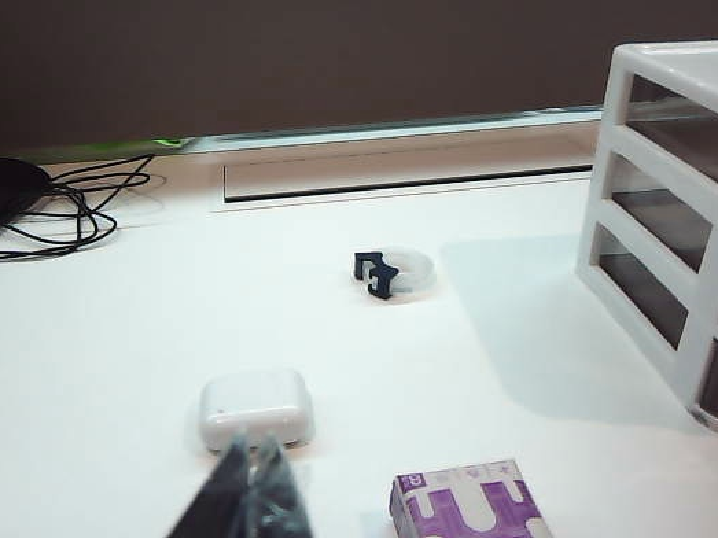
What's the actual width across the small white rounded case at [256, 409]? Tell me briefly. roughly 3.8 cm
how big is the small white rounded case at [256, 409] lengthwise
Tell me briefly. That's around 5.8 cm.
Estimate how far from the lens the small white rounded case at [256, 409] is. Tell me briefly. I'd estimate 31.7 cm.
